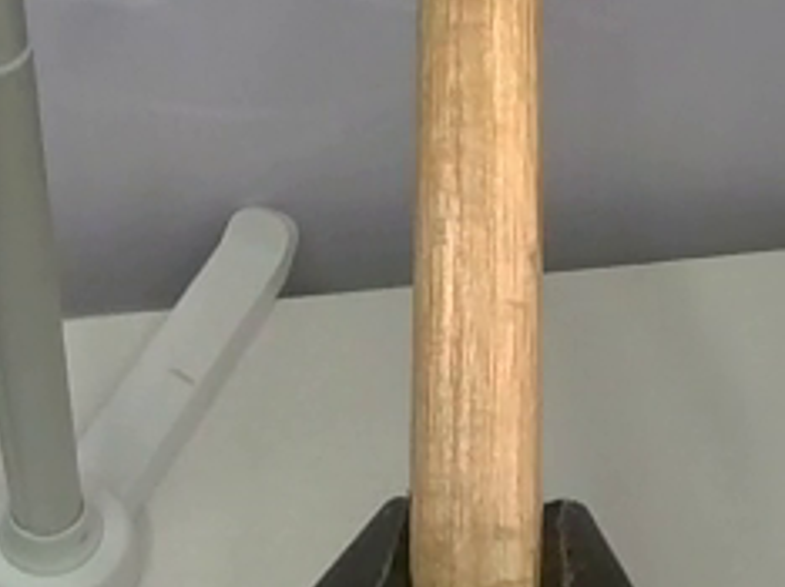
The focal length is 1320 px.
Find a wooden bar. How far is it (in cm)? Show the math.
Position in the image: (471, 417)
Edge pixels: (414, 361), (534, 362)
Span in pixels = √((534 - 414)² + (362 - 361)²) = 120 px
Physical span ≈ 1.0 cm
Distance = focal length · physical span / span in pixels = 1320 · 1.0 / 120 = 11.0 cm
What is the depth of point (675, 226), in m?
0.68
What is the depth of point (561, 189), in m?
0.64
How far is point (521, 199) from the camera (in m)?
0.11
